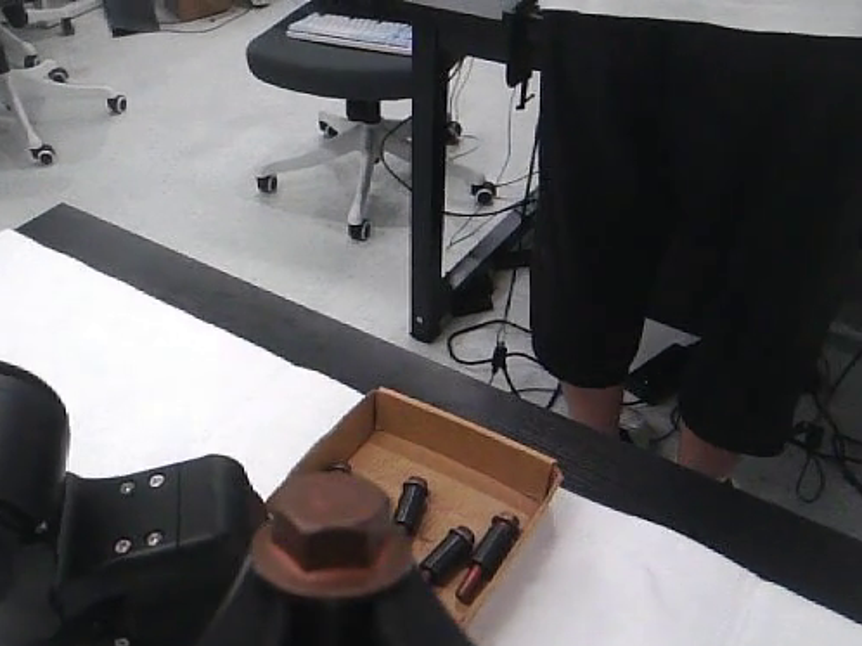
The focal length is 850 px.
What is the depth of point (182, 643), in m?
0.334
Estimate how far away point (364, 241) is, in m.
2.158
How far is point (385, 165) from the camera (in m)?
2.419
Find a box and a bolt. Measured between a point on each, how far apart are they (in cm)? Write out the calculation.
Box: pixel (392, 437), depth: about 68.2 cm
Bolt: pixel (331, 520), depth: about 9.9 cm
Offset across the image: about 5.9 cm
Depth offset = 68.2 - 9.9 = 58.3 cm
Distance = sqrt(offset across the image^2 + depth offset^2) = sqrt(5.9^2 + 58.3^2) = 58.6 cm
